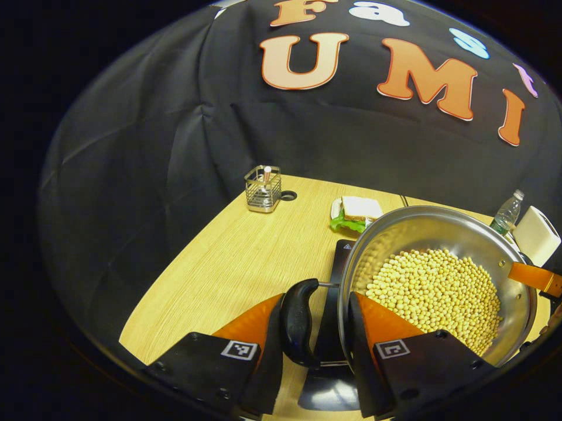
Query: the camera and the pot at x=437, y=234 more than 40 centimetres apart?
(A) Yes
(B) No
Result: (B) No
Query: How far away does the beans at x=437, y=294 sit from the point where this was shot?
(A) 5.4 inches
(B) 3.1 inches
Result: (A) 5.4 inches
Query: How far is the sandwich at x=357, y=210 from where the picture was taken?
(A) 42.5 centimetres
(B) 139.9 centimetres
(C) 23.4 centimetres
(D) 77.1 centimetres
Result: (A) 42.5 centimetres
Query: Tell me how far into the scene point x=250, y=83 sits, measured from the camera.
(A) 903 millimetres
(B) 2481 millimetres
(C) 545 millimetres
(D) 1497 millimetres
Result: (C) 545 millimetres
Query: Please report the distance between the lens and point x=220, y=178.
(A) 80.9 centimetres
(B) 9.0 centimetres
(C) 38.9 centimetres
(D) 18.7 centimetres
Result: (A) 80.9 centimetres
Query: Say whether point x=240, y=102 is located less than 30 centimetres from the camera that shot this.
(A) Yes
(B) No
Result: (B) No
